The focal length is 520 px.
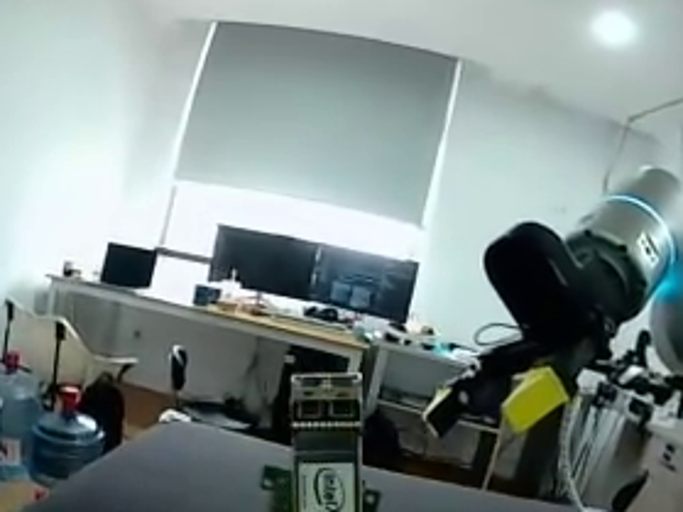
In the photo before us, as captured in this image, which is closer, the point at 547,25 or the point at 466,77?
the point at 547,25

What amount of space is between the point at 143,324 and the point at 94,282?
704mm

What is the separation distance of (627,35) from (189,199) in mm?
2707

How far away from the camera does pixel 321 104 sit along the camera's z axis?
123.95 inches

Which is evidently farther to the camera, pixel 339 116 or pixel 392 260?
pixel 339 116

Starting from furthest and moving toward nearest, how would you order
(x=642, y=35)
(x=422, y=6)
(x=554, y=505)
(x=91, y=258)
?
(x=91, y=258) → (x=422, y=6) → (x=642, y=35) → (x=554, y=505)

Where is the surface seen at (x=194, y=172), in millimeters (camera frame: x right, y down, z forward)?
(-926, -561, 3201)

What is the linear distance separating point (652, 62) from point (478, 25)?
959 mm

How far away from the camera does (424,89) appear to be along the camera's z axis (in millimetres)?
3095

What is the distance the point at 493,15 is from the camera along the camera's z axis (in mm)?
2458

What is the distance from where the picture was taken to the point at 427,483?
657 mm

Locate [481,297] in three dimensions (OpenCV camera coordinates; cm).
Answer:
(82.2, 22.6, 296.4)

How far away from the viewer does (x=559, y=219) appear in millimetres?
2968

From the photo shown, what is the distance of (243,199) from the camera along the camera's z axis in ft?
10.40

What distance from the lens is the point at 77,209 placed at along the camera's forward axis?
2.72m

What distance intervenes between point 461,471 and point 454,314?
932 mm

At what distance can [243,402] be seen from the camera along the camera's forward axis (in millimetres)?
3019

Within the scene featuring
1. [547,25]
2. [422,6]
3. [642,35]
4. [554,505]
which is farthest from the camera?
[422,6]

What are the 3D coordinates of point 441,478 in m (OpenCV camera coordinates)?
(0.579, 1.234, 2.666)

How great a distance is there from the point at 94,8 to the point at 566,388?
2.99m

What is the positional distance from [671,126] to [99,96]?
349.2 cm

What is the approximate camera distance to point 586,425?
7.632 feet

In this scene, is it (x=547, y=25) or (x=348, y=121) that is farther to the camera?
(x=348, y=121)
